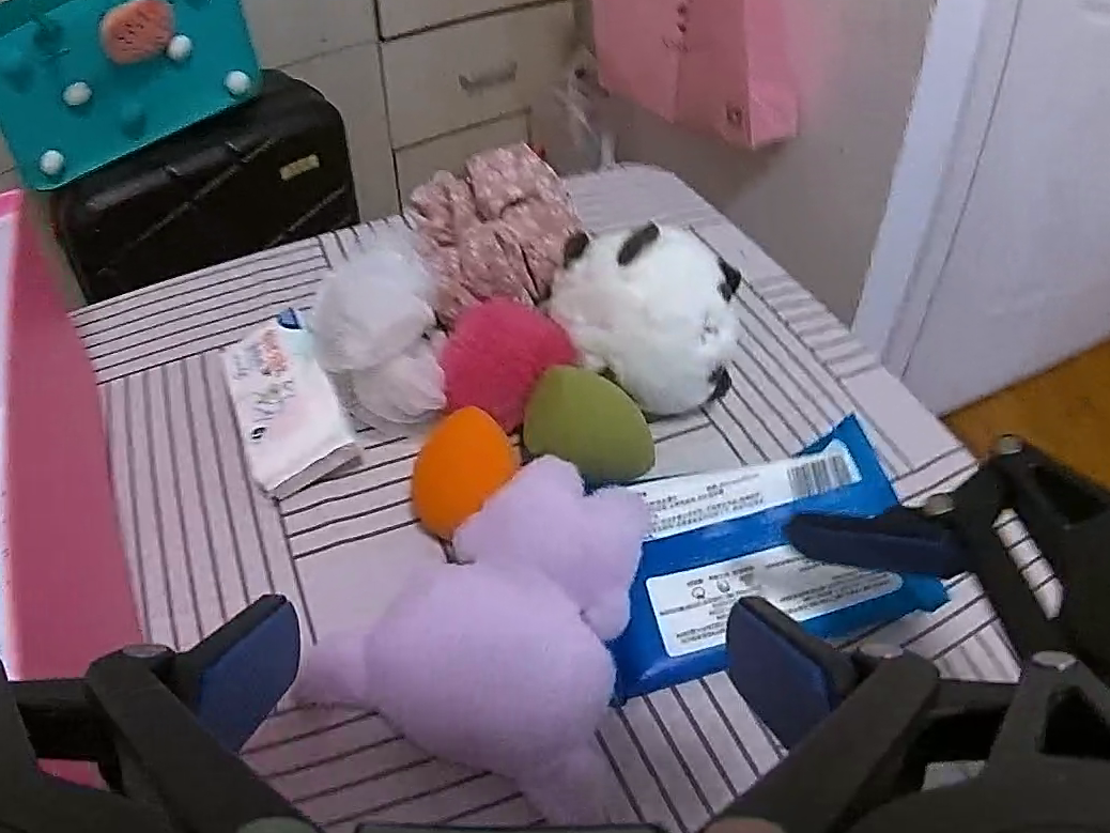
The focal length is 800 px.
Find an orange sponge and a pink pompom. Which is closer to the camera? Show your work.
Orange sponge: at (460, 466), depth ~ 27.0 cm
Pink pompom: at (504, 356), depth ~ 31.2 cm
Comparison: 27.0 < 31.2
Answer: orange sponge
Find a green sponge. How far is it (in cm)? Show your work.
Location: (590, 420)
Endpoints: (531, 398), (654, 459)
Apparent size = sqrt((654 - 531)**2 + (459 - 398)**2) = 137 px
Real size ~ 5.3 cm
Distance = focal length * real size / apparent size = 800 * 5.3 / 137 = 30.9 cm
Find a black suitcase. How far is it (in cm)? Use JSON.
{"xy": [209, 194], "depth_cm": 80.3}
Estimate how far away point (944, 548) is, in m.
0.16
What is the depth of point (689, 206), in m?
0.45
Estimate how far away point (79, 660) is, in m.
0.18
